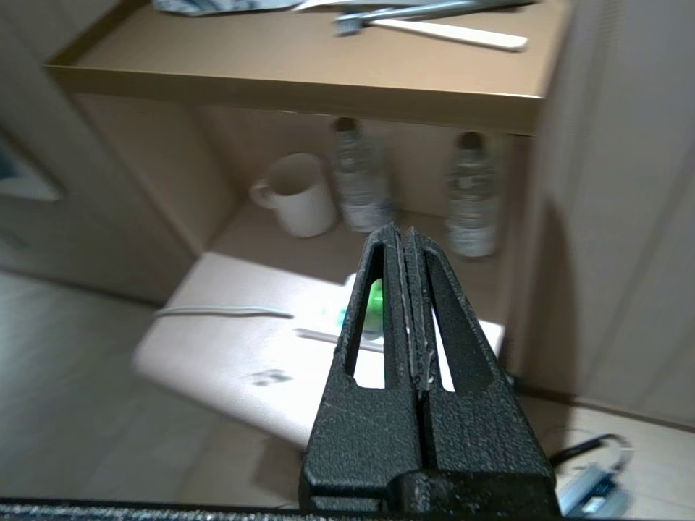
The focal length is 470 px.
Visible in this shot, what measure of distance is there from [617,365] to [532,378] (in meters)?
0.230

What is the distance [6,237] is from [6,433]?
26.32 inches

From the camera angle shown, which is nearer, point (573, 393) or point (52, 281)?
point (573, 393)

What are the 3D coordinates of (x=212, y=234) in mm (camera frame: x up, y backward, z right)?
(42, -772, -221)

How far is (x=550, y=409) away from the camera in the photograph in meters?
1.225

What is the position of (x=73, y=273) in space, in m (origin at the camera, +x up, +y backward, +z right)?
(-0.050, -1.730, -1.007)

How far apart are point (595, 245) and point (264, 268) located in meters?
0.504

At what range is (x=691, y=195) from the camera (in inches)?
22.23

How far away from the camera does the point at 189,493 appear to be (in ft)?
4.115

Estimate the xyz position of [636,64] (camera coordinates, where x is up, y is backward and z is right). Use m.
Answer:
(0.199, -0.466, 0.294)

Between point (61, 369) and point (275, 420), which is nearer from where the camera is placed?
point (275, 420)

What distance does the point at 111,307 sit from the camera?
1.763m

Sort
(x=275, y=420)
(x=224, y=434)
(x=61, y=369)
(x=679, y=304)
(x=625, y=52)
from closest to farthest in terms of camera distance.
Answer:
(x=625, y=52) → (x=275, y=420) → (x=679, y=304) → (x=224, y=434) → (x=61, y=369)

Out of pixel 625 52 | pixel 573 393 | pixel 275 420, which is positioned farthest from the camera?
pixel 573 393

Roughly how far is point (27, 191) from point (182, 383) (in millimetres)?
917

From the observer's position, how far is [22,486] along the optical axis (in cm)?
141.5

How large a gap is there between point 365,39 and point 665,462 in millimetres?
1255

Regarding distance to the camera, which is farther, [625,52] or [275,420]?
[275,420]

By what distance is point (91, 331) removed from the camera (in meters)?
1.724

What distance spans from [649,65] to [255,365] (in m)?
0.569

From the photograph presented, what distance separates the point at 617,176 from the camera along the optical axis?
58.2cm

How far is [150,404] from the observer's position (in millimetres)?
1463

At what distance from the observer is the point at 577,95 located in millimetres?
515
